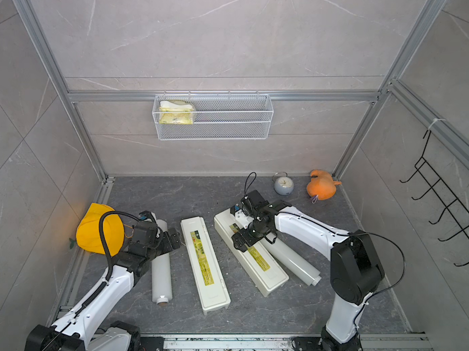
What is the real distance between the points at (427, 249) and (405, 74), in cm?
59.9
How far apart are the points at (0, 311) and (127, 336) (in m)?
0.363
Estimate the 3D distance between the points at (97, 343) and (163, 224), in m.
0.508
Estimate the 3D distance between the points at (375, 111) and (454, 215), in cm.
47.6
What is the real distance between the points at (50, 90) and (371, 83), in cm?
117.6
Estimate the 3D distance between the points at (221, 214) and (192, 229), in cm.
13.1
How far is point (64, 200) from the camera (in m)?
0.957
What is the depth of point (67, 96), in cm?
92.1
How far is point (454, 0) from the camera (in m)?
0.685
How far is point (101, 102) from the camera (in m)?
0.967
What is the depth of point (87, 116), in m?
1.014
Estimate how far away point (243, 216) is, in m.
0.839
